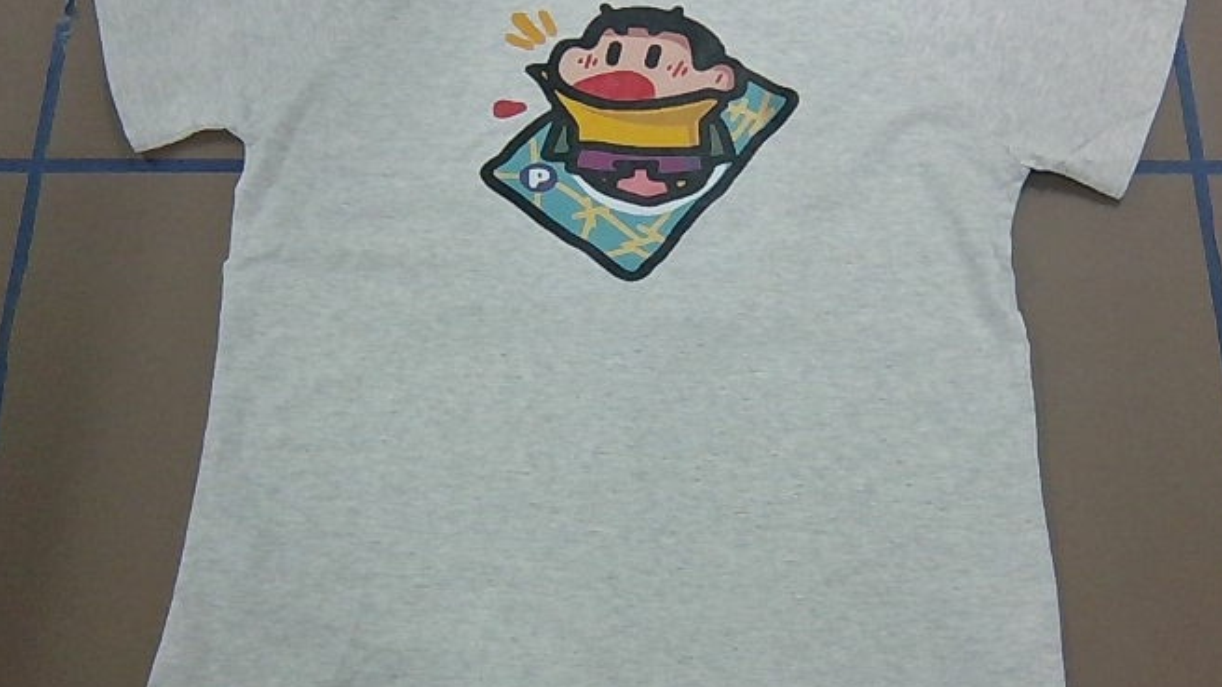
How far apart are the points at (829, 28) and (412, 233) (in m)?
0.331
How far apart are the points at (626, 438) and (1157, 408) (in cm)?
34.4
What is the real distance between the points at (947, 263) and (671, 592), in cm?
28.7
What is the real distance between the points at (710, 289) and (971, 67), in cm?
25.4
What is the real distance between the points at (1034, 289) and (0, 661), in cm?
68.8
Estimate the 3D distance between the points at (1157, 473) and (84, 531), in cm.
67.1
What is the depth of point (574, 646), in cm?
78.2
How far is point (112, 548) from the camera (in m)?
0.798
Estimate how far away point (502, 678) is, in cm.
77.9
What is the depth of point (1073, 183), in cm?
89.4
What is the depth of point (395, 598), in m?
0.790
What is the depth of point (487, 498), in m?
0.815
